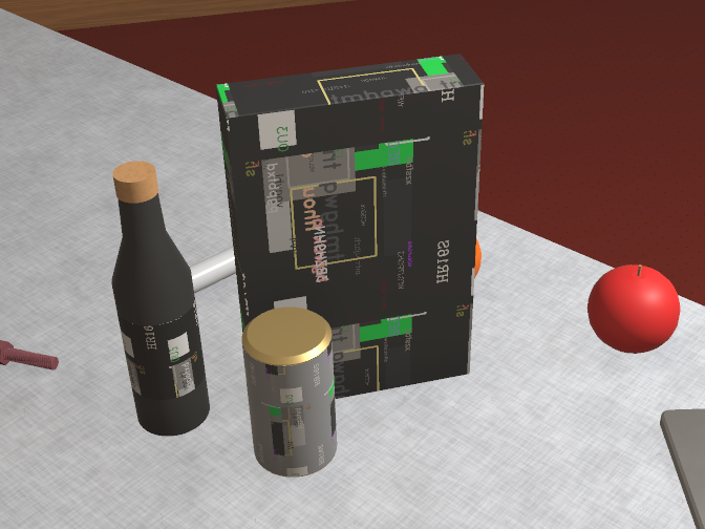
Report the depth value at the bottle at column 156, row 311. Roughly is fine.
805 mm.
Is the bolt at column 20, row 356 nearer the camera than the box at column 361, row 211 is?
No.
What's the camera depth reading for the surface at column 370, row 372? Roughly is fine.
901 mm.
